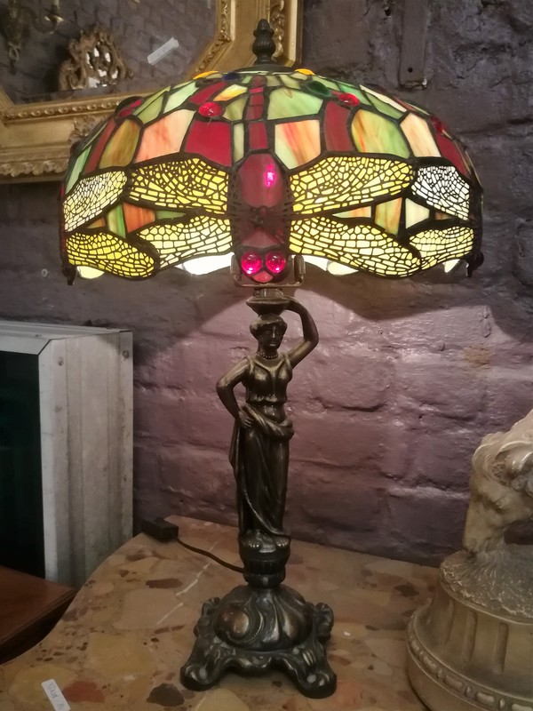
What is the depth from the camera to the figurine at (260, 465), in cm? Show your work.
Opposite edges: (278, 288), (252, 674)
Actual span across the view ≈ 40.4 cm
Apparent span = √((278 − 252)² + (674 − 288)²) = 387 px
Focal length ≈ 530 px
Depth = focal length × actual span / apparent span = 530 × 40.4 / 387 = 55.3 cm
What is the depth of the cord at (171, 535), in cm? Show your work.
Opposite edges: (141, 520), (243, 571)
Actual span across the view ≈ 16.7 cm
Apparent span = √((243 − 141)² + (571 − 520)²) = 114 px
Depth = focal length × actual span / apparent span = 530 × 16.7 / 114 = 77.6 cm
